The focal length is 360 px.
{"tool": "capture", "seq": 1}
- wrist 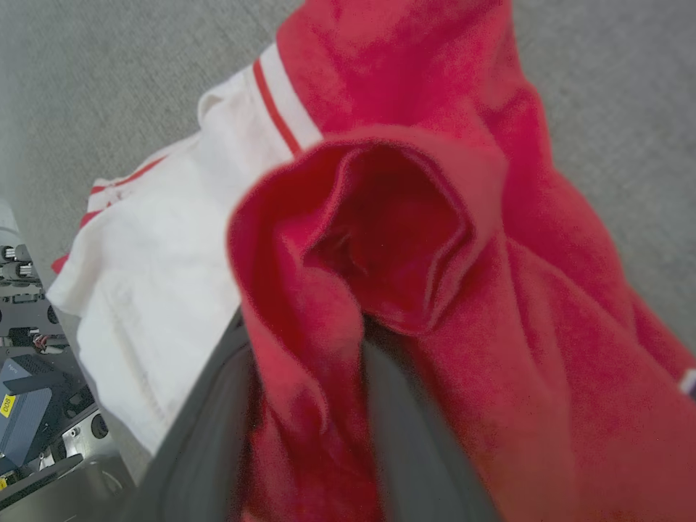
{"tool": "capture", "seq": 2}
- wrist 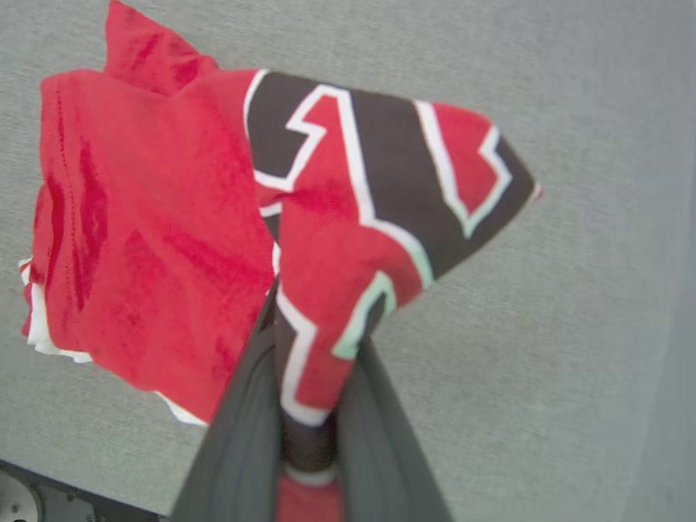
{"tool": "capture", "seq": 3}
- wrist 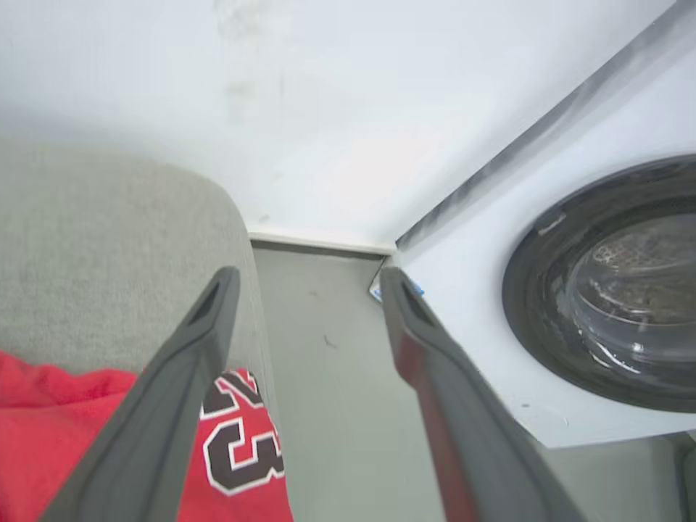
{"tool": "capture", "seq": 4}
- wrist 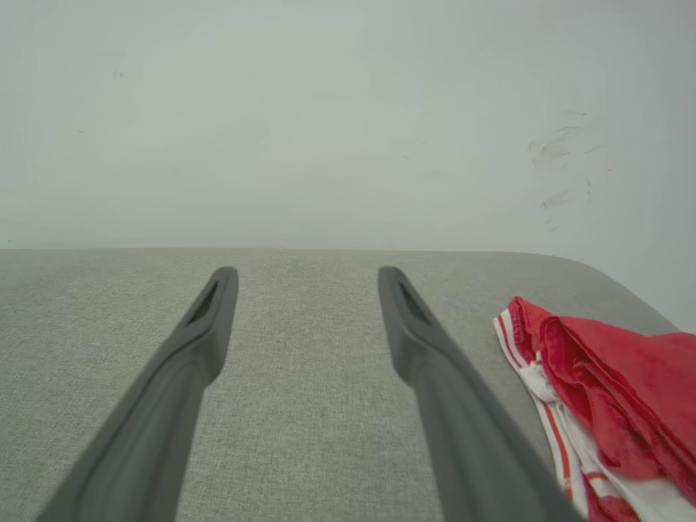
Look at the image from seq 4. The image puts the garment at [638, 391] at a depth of 22.7 centimeters.
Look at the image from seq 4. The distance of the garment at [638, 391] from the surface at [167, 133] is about 69.3 centimeters.
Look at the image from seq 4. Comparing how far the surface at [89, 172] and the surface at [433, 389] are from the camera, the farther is the surface at [89, 172].
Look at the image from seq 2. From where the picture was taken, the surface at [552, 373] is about 21.9 centimeters away.
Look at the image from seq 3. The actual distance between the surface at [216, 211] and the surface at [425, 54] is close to 35.4 centimeters.
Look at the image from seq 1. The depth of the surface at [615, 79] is 10.0 centimeters.
